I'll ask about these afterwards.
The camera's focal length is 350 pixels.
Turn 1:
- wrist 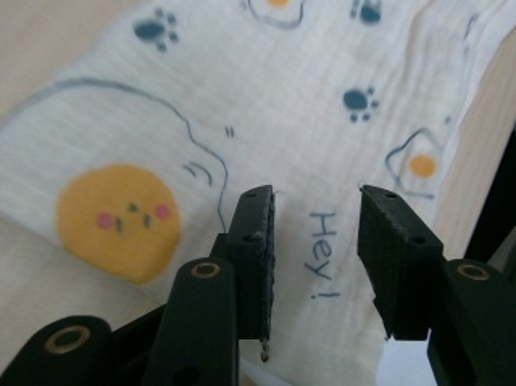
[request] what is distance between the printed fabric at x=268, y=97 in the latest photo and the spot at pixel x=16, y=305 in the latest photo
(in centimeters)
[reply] 11.6
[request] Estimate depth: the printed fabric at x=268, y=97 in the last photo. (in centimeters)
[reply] 14.7
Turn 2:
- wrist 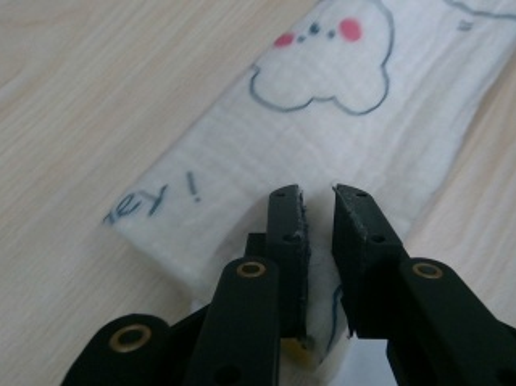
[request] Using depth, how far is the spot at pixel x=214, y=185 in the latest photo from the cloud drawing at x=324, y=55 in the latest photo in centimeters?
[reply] 7.0
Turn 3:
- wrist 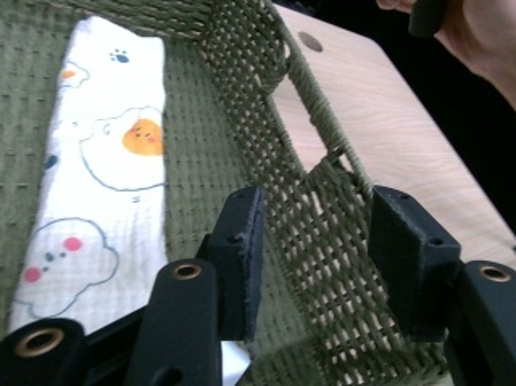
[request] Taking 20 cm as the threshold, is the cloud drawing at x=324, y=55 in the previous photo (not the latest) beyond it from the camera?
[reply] Nope.
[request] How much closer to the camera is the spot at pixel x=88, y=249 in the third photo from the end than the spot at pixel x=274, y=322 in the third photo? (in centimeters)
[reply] 13.6
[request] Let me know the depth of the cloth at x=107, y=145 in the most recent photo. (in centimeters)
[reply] 24.4
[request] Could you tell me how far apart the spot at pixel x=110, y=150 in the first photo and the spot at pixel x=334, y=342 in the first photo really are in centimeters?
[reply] 11.0
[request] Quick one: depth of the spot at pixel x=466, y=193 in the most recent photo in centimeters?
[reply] 55.4
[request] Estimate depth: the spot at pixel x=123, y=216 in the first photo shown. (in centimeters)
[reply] 12.8
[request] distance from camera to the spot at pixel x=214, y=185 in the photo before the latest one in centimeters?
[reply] 10.5
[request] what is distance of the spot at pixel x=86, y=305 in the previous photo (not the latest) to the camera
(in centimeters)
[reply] 11.1
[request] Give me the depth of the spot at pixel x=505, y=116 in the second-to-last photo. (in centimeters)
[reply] 13.7
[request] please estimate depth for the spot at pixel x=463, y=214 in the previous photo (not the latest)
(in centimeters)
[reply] 12.4
